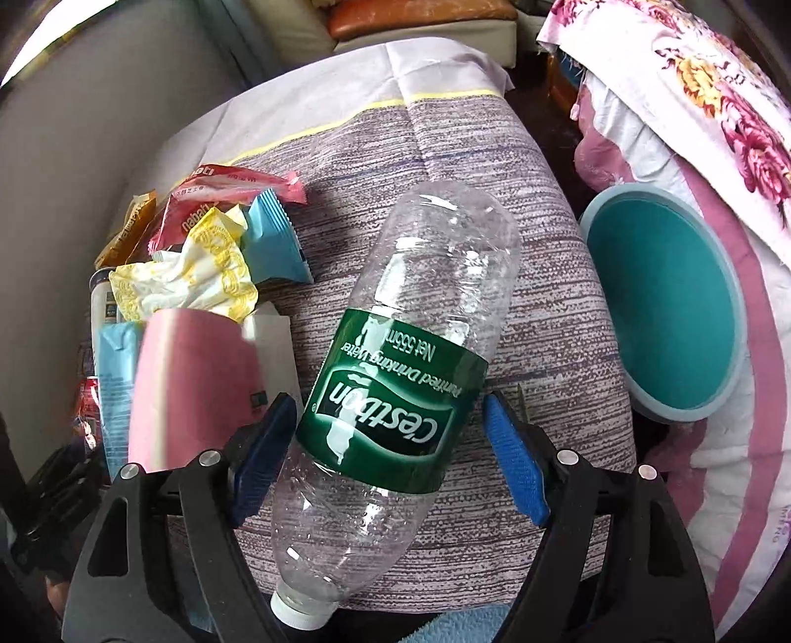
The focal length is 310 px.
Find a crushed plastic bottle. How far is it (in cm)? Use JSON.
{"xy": [399, 383], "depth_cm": 9.1}
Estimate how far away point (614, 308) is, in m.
0.296
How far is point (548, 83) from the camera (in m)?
0.606
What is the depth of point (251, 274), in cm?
16.3
